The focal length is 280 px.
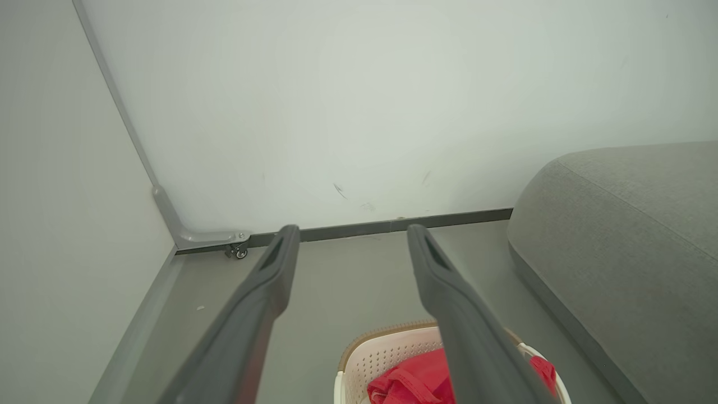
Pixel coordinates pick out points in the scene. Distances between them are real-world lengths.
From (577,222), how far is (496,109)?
0.399 metres

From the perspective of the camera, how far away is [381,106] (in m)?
0.724

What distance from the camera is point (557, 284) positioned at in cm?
54.6

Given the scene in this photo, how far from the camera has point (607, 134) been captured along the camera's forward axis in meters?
0.860

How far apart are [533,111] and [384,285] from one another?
0.655 meters

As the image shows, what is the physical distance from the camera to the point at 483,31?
0.658m

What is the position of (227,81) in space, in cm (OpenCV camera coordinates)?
(-31.2, -27.0, 64.9)

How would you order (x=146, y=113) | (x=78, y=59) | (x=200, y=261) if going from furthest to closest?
1. (x=200, y=261)
2. (x=146, y=113)
3. (x=78, y=59)

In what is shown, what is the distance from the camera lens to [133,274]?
0.611 meters

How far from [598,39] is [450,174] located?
0.523 meters

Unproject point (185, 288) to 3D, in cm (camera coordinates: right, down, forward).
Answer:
(-47.7, 26.2, 75.0)

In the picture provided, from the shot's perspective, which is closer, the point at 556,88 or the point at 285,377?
the point at 285,377

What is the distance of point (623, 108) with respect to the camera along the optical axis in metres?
0.815

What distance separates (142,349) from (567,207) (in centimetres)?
95.7

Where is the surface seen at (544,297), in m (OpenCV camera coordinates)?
(0.424, 0.236, 0.614)

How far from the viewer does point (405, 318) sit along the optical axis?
651mm

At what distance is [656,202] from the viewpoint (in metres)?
0.401

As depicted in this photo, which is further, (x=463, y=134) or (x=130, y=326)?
(x=463, y=134)

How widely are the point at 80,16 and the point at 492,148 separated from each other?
1058mm

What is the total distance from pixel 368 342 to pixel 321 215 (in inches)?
19.18

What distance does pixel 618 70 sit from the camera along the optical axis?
74.7cm

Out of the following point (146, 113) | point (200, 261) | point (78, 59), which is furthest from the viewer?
point (200, 261)
